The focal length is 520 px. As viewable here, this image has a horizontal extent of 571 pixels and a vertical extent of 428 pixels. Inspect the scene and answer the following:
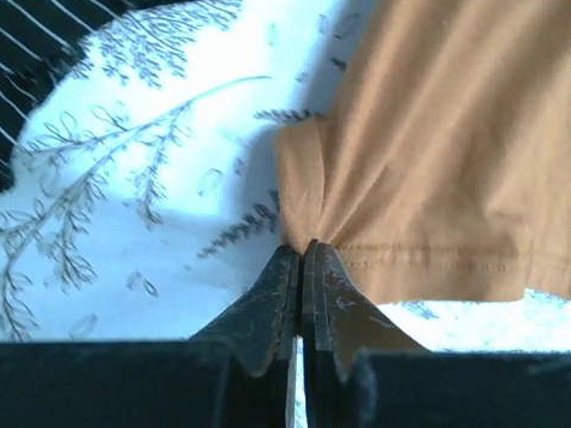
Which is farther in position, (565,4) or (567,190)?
(567,190)

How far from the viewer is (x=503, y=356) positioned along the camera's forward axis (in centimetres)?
3.3

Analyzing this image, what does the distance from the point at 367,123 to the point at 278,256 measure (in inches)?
2.14

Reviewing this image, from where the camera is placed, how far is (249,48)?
0.452 ft

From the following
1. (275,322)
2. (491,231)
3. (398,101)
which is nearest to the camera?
(275,322)

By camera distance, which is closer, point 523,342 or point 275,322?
point 275,322

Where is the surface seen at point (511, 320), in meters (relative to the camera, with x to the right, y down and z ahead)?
(0.098, 0.046, 0.220)

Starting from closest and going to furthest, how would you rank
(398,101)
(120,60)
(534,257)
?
1. (120,60)
2. (398,101)
3. (534,257)

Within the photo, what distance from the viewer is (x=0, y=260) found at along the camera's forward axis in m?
0.130

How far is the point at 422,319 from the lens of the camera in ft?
0.647

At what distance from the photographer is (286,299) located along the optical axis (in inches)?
3.84

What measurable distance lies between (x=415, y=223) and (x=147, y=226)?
0.089m

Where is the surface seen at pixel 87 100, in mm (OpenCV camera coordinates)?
(-48, -27, 126)

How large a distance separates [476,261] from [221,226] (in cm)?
9.6

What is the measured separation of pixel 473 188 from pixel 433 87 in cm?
4.1

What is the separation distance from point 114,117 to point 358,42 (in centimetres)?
7.2

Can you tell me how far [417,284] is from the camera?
0.600 feet

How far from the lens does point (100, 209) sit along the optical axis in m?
0.135

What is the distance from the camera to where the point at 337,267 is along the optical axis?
0.119 m

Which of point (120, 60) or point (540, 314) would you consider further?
point (540, 314)

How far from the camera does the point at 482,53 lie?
0.539 feet

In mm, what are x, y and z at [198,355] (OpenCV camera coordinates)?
(-6, 9, 34)

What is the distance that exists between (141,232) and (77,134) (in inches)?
1.20
